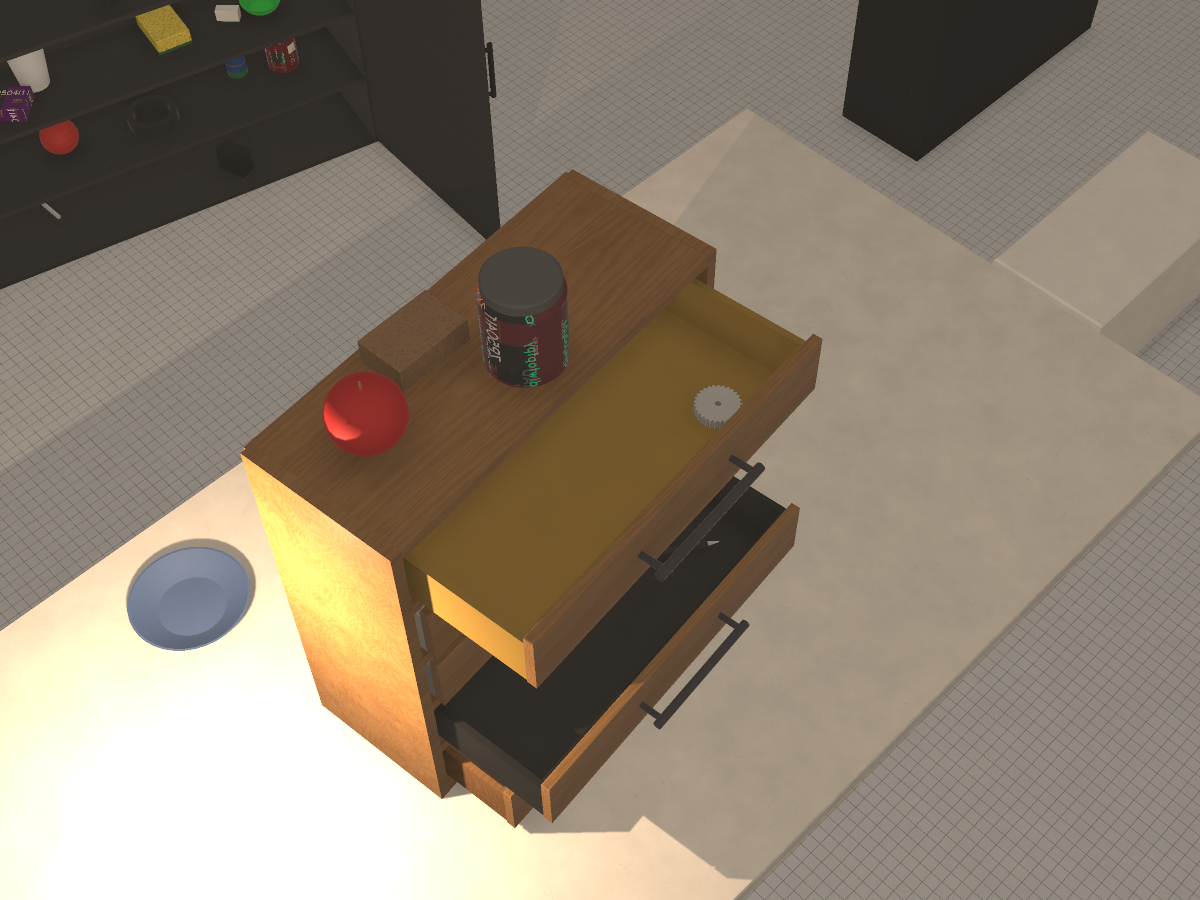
> At what distance from the camera does the box at pixel (414,340) appear?
[1] 156 centimetres
[2] 81 centimetres
1
> What depth would a depth sensor at the camera report for the jar at pixel (523,317)?
[1] 148 centimetres
[2] 316 centimetres
[3] 216 centimetres
1
> Checking: how far is the plate at pixel (188,598) from my camera right now?
[1] 438 centimetres
[2] 203 centimetres
2
